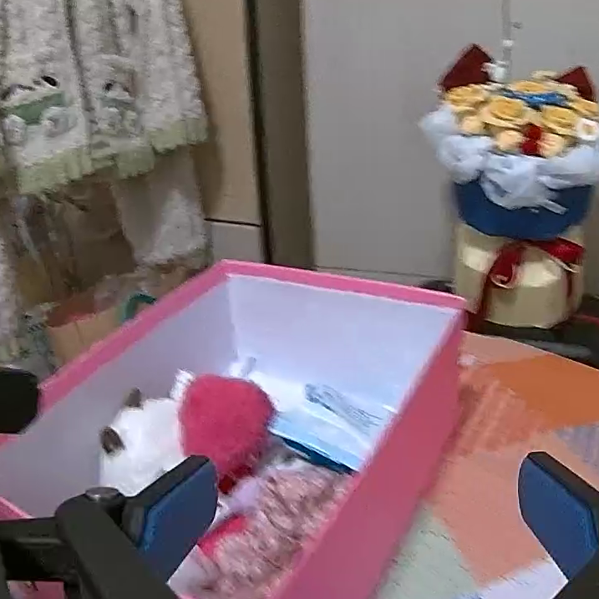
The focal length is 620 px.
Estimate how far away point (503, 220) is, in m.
0.798
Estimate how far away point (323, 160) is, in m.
1.101
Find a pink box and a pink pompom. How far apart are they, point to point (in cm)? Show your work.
Pink box: at (359, 336), depth: about 47.8 cm
Pink pompom: at (225, 415), depth: about 35.4 cm
Gap across the image: about 8.9 cm
Depth gap = 47.8 - 35.4 = 12.4 cm
Distance = sqrt(gap across the image^2 + depth gap^2) = sqrt(8.9^2 + 12.4^2) = 15.3 cm
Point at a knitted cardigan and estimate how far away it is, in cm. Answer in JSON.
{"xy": [58, 46], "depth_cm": 89.0}
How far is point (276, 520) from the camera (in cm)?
33.4
